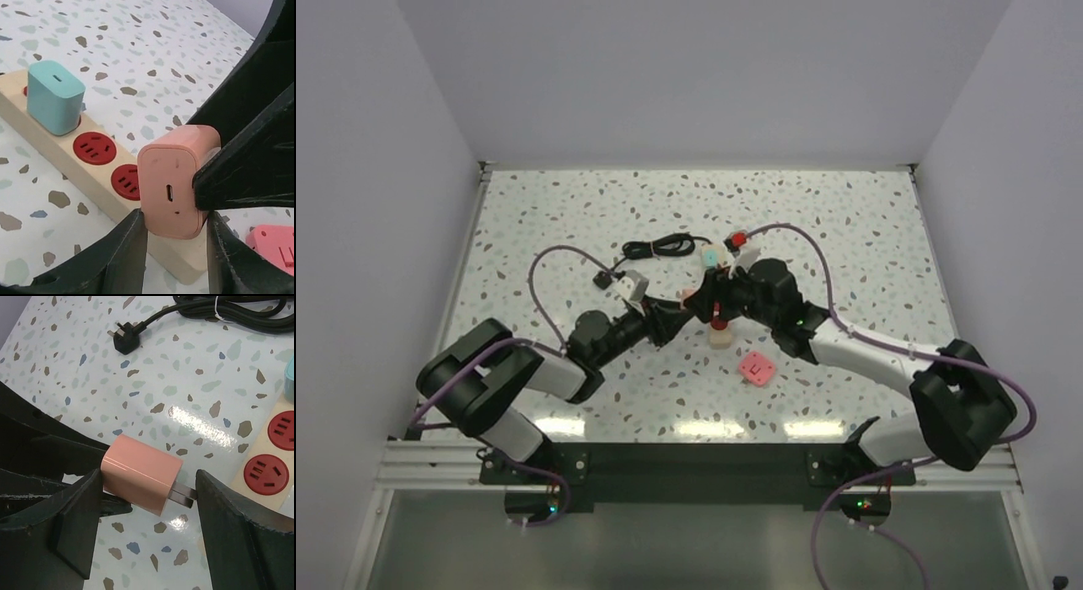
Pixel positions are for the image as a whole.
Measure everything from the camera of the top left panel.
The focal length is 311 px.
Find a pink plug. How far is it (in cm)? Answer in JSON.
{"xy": [176, 181], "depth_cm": 12.7}
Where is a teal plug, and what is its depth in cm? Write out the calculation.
Location: (55, 95)
Edge pixels: (56, 62), (56, 135)
Span in pixels = 135 - 62 = 73 px
Real span: about 5.9 cm
Distance = focal length * real span / span in pixels = 311 * 5.9 / 73 = 25.1 cm
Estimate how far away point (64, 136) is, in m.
0.263
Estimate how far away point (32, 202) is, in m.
0.246
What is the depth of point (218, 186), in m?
0.120
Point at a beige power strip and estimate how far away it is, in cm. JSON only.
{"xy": [60, 151], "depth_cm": 25.8}
